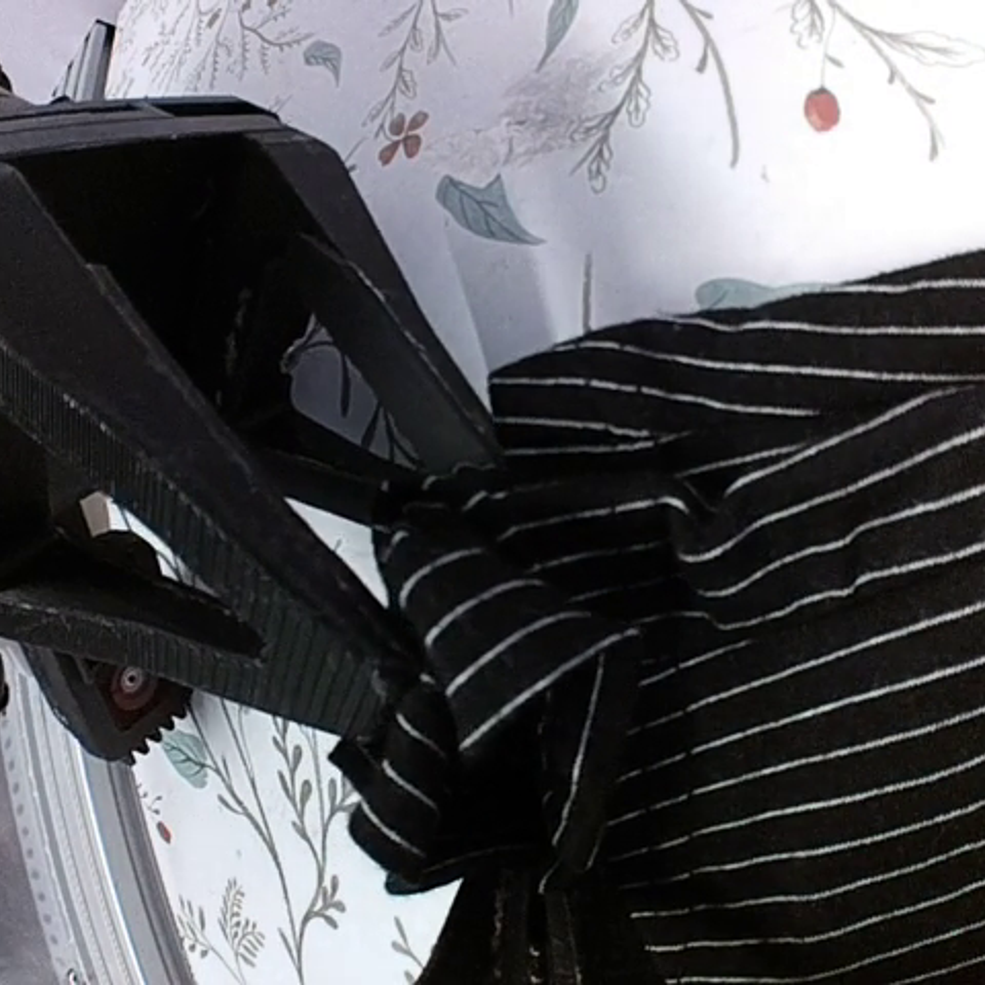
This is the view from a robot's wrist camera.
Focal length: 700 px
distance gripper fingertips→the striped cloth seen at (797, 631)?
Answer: 1.9 in
